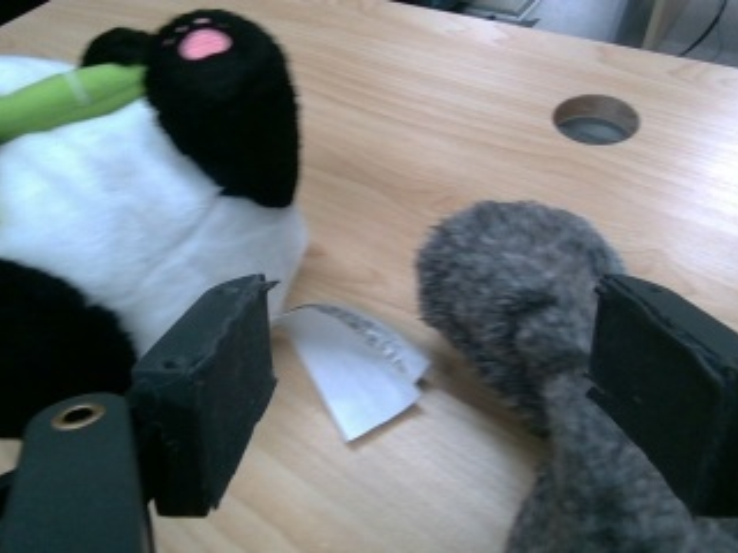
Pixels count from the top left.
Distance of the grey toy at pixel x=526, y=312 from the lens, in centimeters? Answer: 16.9 cm.
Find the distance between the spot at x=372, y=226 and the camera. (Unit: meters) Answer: 0.266 m.
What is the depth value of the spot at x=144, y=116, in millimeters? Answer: 176 mm.
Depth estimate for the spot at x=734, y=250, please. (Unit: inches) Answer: 8.8 in.
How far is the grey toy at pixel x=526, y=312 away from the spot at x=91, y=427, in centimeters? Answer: 13.9 cm.
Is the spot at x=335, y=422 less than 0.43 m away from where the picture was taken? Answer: Yes.
